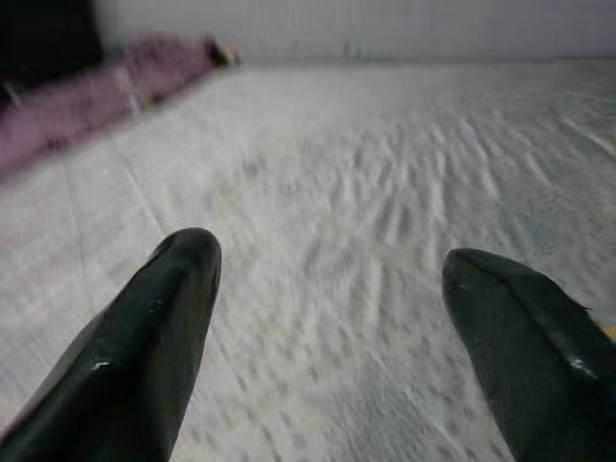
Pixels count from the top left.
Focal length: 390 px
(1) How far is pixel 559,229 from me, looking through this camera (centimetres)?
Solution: approximately 42.3 centimetres
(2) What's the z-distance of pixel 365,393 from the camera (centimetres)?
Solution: approximately 26.8 centimetres
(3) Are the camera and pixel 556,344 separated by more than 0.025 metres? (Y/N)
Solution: Y
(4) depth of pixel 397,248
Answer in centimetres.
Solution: approximately 40.7 centimetres
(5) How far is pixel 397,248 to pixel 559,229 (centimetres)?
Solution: approximately 18.3 centimetres
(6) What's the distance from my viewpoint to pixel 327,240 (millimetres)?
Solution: approximately 426 millimetres
